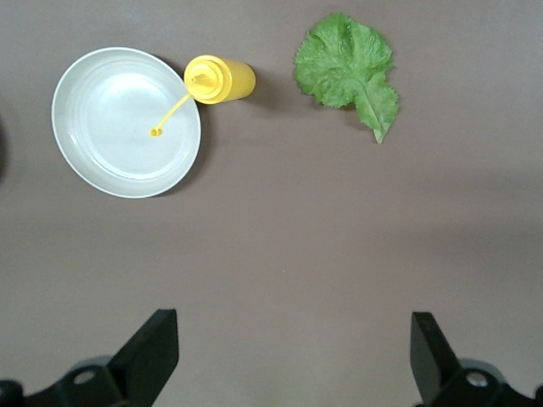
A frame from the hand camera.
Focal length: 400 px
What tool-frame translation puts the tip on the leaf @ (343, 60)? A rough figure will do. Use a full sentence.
For the tool tip to get to the leaf @ (343, 60), move it 4 cm to the right, 17 cm up and 37 cm forward.

